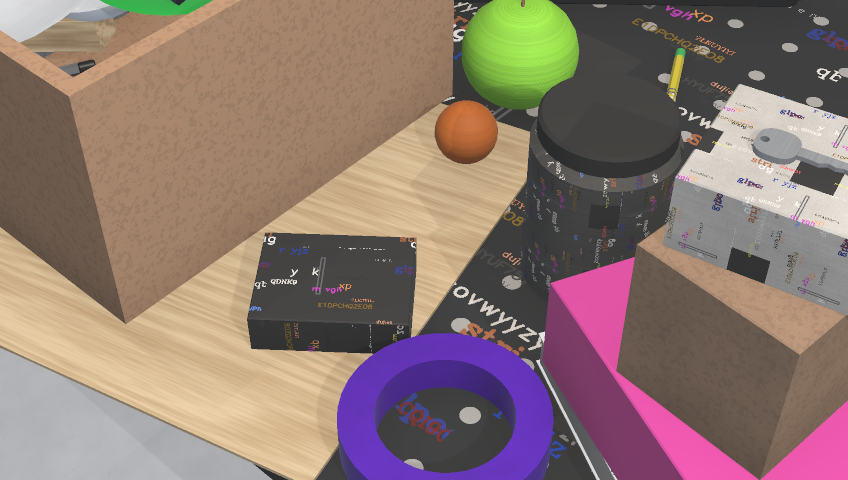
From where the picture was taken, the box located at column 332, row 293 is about 72 cm away.
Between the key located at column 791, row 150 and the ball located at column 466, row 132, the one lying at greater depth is the ball.
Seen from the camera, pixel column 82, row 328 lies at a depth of 74 cm.
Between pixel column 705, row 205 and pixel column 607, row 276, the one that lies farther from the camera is pixel column 607, row 276.
